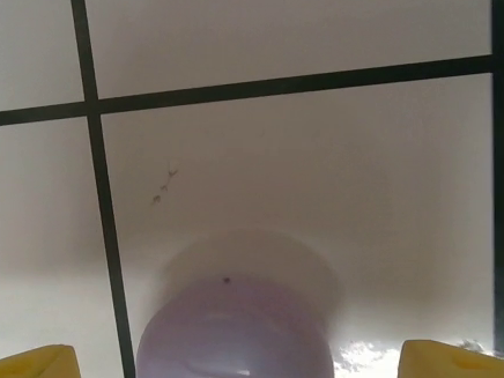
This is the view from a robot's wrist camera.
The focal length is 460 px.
Operator: Hit the bright glint from its left side, as seen in the image: would it move toward the picture's middle?
Robot: No
Operator: With columns numbered from the left edge, is the column shift that would bring the bright glint to the centre positive or negative?
Robot: Negative
